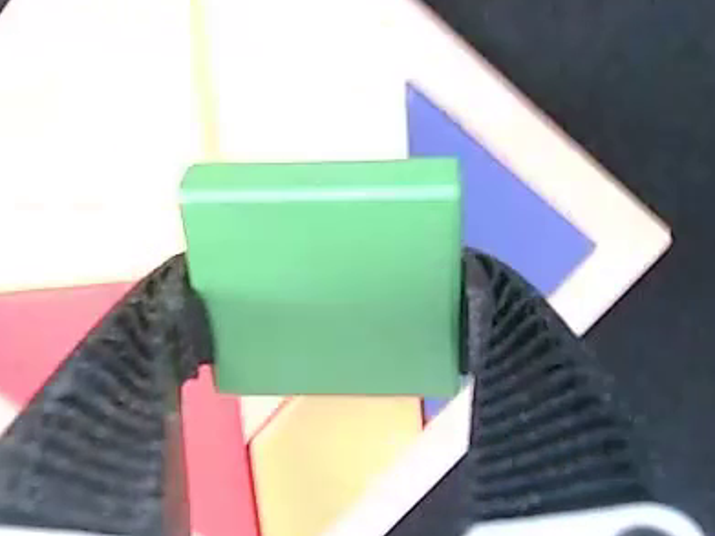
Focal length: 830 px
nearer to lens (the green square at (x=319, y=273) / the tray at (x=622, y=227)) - The green square
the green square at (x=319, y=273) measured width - 1.5 inches
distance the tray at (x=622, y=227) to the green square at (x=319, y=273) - 2.7 inches
